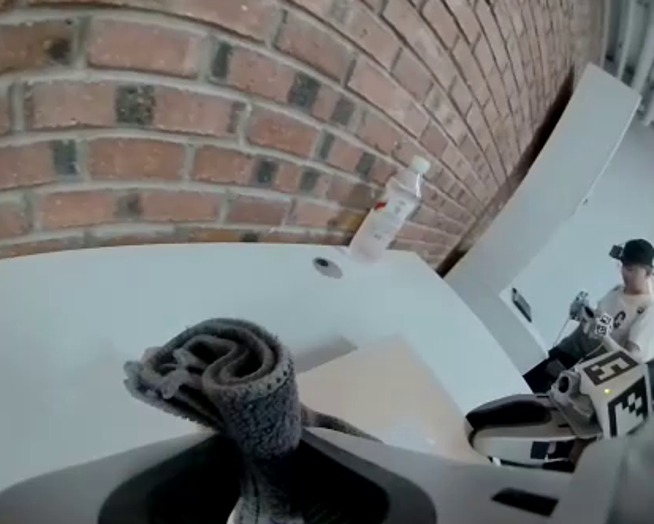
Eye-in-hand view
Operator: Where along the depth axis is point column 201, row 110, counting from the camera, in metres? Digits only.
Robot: 0.230
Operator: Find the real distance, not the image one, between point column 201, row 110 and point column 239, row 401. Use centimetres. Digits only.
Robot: 29.4
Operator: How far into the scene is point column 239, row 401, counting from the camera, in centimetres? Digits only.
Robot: 6.3
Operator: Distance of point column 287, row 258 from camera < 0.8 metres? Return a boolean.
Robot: true
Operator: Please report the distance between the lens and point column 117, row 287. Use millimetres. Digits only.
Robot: 195
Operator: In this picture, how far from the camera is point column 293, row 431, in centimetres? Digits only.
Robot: 7.5
